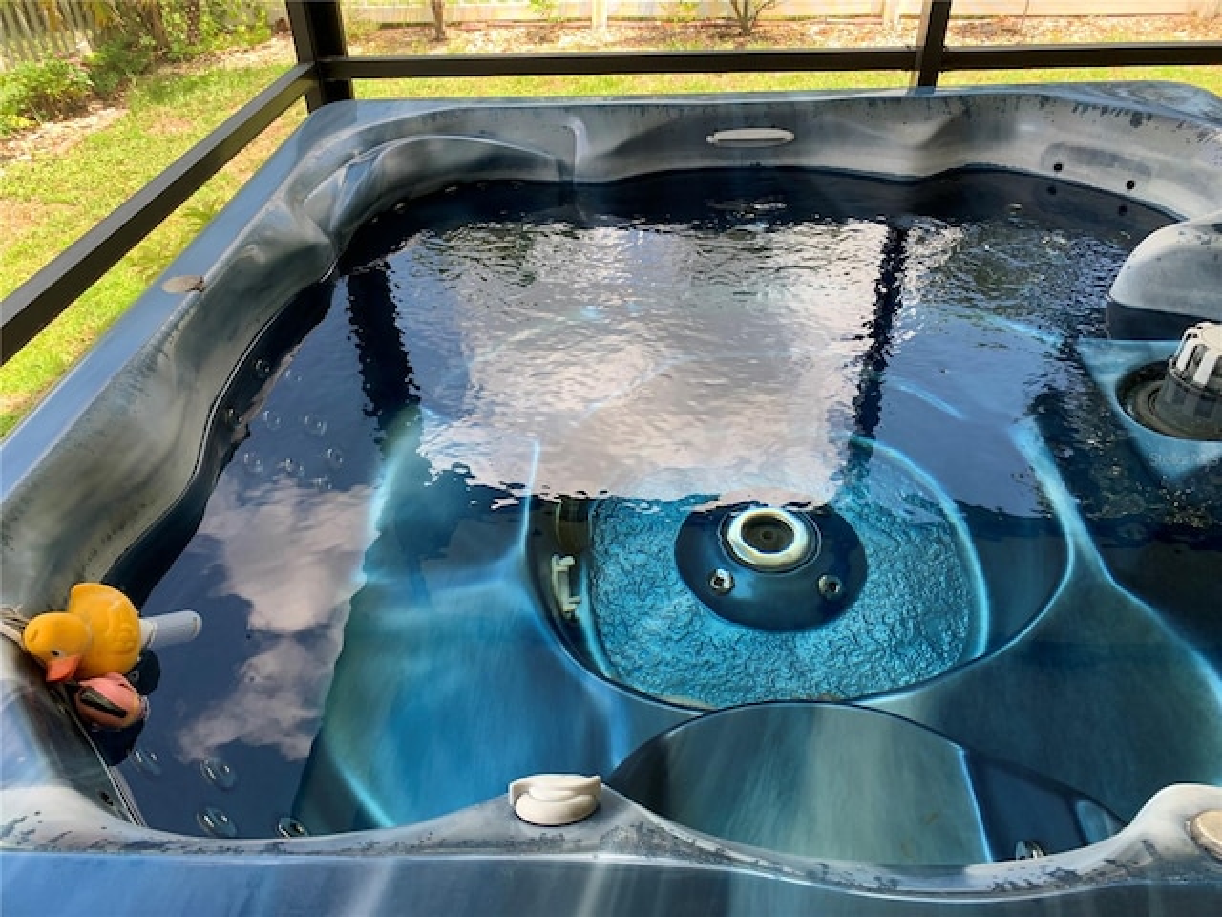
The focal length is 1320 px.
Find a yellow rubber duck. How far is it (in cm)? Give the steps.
Location: (86, 635)
Endpoints: (27, 652), (138, 618)
Apparent size = √((138 - 27)² + (652 - 618)²) = 116 px
Real size ≈ 12.8 cm
Depth = focal length × real size / apparent size = 1320 × 12.8 / 116 = 145.7 cm
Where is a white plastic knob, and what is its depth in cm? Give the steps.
Location: (554, 797)
Endpoints: (510, 801), (600, 795)
Apparent size = √((600 - 510)² + (801 - 795)²) = 90 px
Real size ≈ 8.0 cm
Depth = focal length × real size / apparent size = 1320 × 8.0 / 90 = 117.3 cm
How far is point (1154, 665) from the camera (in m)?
1.610
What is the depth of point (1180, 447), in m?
1.908
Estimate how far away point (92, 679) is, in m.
1.444
